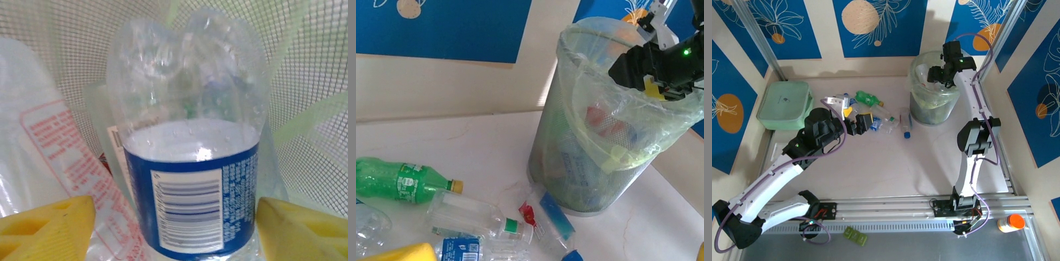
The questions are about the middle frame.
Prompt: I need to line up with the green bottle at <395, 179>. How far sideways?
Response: 25.0 cm to the left.

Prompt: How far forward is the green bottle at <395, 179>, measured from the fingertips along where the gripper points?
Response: 26.1 cm.

